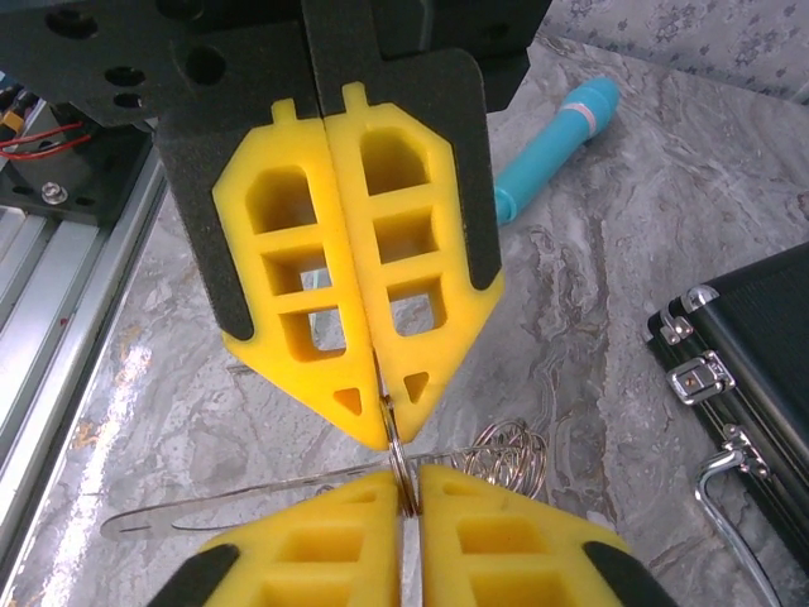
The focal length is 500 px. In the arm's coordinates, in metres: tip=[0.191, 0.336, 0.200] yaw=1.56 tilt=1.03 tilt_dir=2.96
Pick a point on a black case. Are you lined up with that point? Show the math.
Black case: pixel (728, 342)
Spot straight below the gripper: (311, 570)
Offset right in the picture ~ 0.236 m
Offset up in the picture ~ 0.120 m
Picture right, in the arm's axes = (cos(yaw), sin(yaw)) = (cos(1.56), sin(1.56)) = (0.011, 1.000)
Picture up, in the arm's axes = (-sin(yaw), cos(yaw)) = (-1.000, 0.011)
Move = offset right * picture right + offset up * picture up = 0.236 * (0.011, 1.000) + 0.120 * (-1.000, 0.011) = (-0.117, 0.237) m
Goal = tip + move = (0.191, 0.336) + (-0.117, 0.237) = (0.074, 0.573) m
Length of the move = sqrt((-0.117)**2 + 0.237**2) = 0.264 m
Lined up (within 0.02 m)? 0.264 >= 0.02, so no
